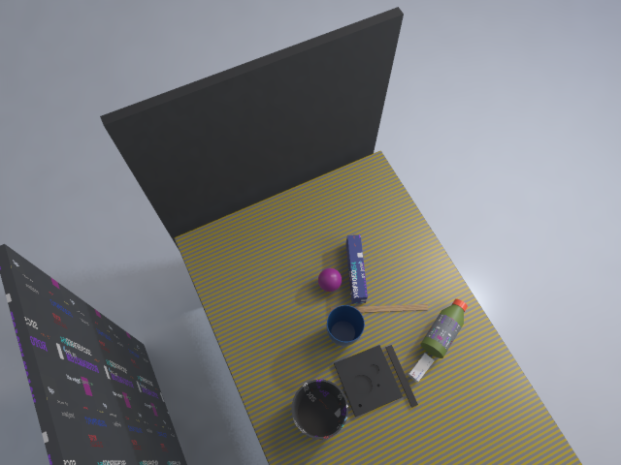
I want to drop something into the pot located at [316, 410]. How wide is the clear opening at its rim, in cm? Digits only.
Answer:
9.9
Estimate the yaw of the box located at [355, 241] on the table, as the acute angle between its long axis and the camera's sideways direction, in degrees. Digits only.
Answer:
86
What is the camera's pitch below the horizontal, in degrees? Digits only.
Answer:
66
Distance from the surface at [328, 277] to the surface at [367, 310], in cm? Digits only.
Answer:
11.3
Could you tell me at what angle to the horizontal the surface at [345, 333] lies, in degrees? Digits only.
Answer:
0
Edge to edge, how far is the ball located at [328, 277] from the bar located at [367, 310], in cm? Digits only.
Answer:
3.4
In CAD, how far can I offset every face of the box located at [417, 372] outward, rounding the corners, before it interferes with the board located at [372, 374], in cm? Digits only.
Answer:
2.9
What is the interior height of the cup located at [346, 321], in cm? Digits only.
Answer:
7.9
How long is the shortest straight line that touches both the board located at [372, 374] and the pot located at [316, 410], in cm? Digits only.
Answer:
1.6
